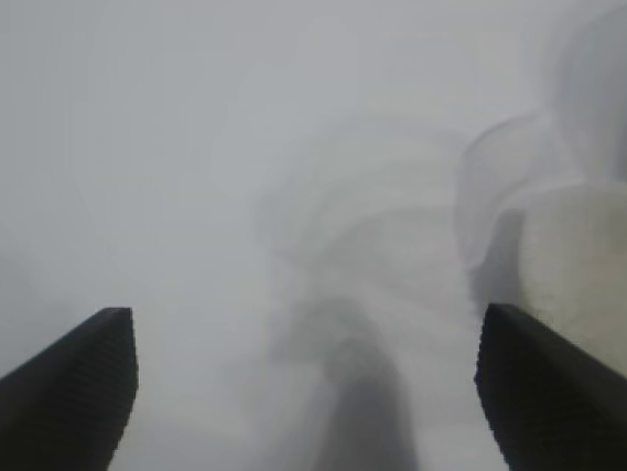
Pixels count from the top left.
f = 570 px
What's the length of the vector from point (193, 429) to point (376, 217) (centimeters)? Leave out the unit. 9.4
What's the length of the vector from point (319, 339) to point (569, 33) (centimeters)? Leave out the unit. 18.0
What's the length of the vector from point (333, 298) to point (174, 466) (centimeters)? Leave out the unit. 6.9
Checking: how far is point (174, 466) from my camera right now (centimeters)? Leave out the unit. 16.6
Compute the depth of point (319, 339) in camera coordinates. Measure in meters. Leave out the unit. 0.184
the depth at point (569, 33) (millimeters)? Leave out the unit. 252
